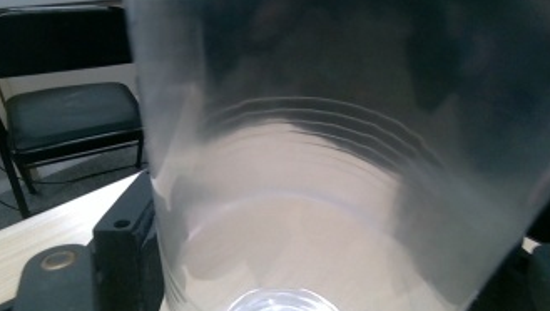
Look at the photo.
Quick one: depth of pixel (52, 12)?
The picture puts pixel (52, 12) at a depth of 796 mm.

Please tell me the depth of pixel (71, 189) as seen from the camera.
Seen from the camera, pixel (71, 189) lies at a depth of 1369 mm.

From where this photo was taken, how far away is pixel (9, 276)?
The distance from the camera to pixel (9, 276) comes out to 333 mm.

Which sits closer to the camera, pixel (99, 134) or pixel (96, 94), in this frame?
Of pixel (99, 134) and pixel (96, 94), nearest the camera position is pixel (99, 134).

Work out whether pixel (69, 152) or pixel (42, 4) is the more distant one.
Of the pair pixel (69, 152) and pixel (42, 4), the one farther out is pixel (42, 4).

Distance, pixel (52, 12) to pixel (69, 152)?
From pixel (52, 12) to pixel (69, 152) it is 378 mm.

